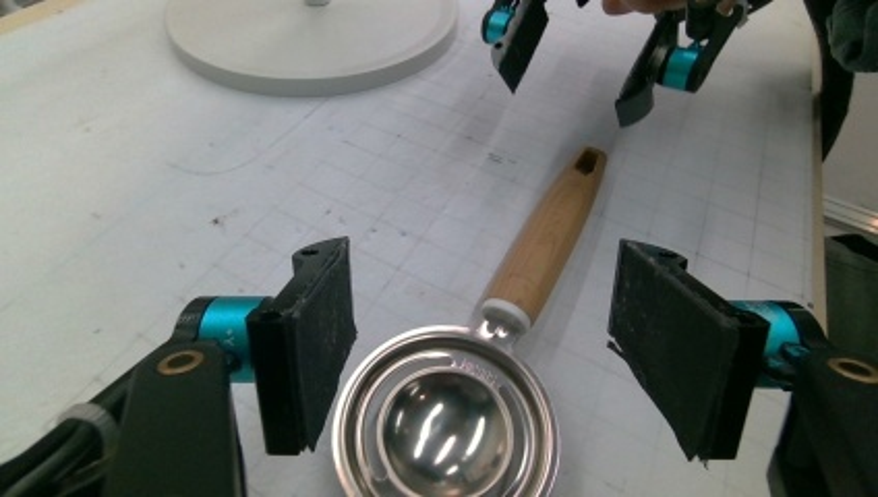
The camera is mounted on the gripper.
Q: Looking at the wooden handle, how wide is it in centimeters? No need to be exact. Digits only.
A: 2
